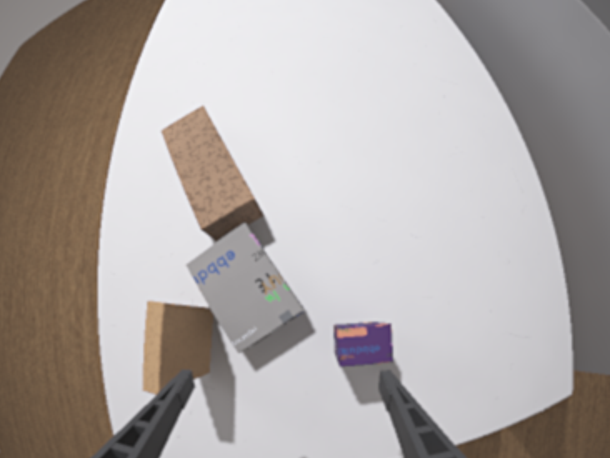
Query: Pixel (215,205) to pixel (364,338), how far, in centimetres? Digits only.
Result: 17.7
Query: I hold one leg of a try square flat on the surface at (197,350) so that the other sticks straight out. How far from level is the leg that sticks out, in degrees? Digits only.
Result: 0
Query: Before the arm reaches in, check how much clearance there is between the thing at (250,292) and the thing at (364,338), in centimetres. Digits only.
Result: 3.0
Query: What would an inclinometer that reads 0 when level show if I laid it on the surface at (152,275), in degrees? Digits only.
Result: 0
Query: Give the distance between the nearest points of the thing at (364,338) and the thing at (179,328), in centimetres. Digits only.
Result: 12.4
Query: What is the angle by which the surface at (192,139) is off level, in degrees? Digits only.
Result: 0
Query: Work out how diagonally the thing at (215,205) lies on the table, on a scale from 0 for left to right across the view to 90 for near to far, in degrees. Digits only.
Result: 60
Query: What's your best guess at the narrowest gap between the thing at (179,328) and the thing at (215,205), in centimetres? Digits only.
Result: 7.0
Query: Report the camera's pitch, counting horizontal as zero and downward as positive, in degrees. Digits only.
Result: 73
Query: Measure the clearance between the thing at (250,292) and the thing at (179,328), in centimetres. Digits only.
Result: 0.6
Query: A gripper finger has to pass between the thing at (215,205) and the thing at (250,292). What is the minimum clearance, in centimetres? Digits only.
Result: 0.9
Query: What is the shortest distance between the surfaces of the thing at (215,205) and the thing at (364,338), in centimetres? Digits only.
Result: 13.5
